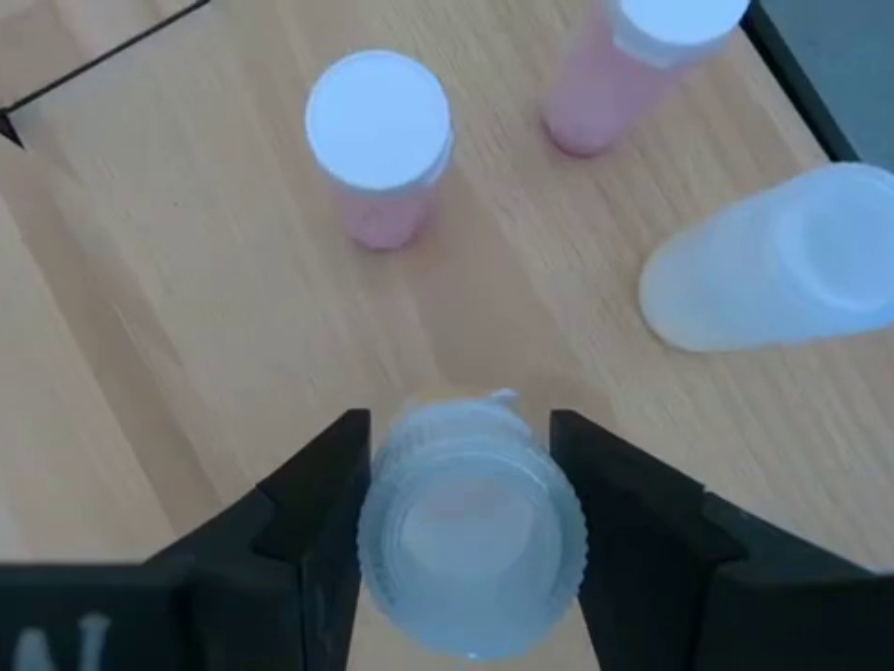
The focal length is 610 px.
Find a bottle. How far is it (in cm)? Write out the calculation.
Location: (807, 267)
Endpoints: (773, 189), (803, 339)
Apparent size = √((803 − 773)² + (339 − 189)²) = 153 px
Physical size ≈ 3.0 cm
Distance = focal length × physical size ÷ apparent size = 610 × 3.0 ÷ 153 = 12.0 cm
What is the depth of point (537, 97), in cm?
17.3
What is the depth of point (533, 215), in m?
0.170
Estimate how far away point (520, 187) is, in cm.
17.1
